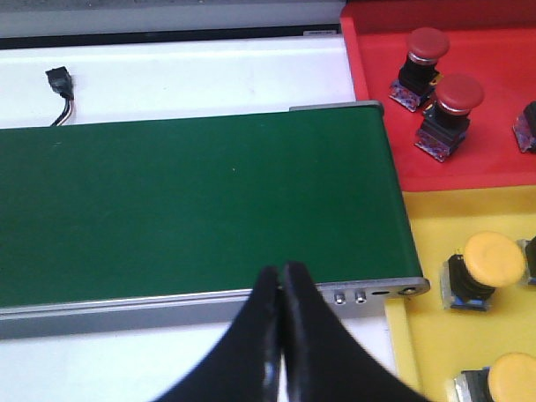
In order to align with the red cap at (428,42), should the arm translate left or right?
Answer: right
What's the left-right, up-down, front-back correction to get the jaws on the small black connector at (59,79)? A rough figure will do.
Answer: 9 in left, 0 in up, 15 in forward
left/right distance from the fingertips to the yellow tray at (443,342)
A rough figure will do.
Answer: 5 in right
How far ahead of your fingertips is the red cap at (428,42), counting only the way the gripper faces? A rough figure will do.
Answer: 12 in
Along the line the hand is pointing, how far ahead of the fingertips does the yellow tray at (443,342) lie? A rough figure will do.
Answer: 6 in
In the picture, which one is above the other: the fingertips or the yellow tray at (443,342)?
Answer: the fingertips
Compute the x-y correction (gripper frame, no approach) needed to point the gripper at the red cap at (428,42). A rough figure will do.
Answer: 5 in right, 2 in up
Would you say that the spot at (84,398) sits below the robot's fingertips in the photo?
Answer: yes
